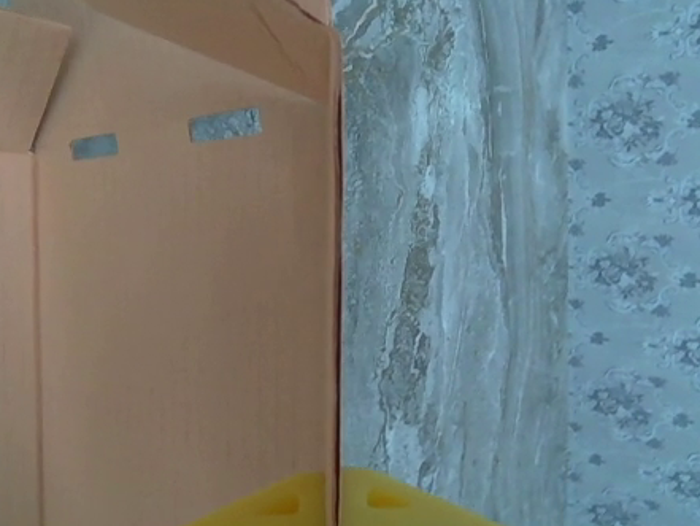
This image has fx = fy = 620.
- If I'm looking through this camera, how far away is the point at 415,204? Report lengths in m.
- 0.317 m
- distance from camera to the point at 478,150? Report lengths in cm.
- 36.2 cm
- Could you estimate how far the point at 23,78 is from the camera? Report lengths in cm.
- 15.0 cm
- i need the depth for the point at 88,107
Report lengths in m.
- 0.157 m
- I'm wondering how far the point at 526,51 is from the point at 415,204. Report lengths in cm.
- 15.5 cm
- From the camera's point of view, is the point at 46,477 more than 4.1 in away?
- yes
